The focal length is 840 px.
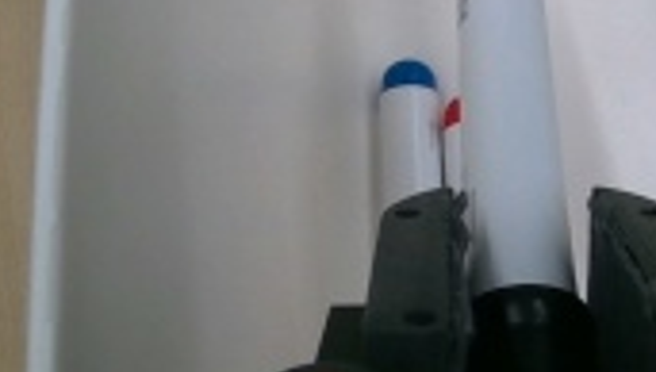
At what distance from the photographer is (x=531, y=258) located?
9.3cm

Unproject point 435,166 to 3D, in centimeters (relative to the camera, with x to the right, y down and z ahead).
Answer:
(2.7, -0.5, 20.6)

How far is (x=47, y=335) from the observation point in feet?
0.22

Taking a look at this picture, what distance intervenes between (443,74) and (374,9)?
0.03 m

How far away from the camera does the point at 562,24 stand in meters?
0.23

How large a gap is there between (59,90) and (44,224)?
0.037 ft

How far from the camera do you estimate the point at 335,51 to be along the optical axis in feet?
0.72

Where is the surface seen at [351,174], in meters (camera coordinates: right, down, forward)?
(0.006, -0.003, 0.212)

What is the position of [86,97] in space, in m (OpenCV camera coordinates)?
(-0.021, -0.008, 0.077)

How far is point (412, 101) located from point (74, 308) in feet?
0.47

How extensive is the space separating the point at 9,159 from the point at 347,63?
0.313 feet

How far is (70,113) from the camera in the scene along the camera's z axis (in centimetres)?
7.3

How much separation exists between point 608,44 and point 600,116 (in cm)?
2.2

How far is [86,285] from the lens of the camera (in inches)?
2.97

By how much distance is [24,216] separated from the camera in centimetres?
24.1

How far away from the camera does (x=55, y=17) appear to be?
7.3 cm

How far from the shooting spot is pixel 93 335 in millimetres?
77
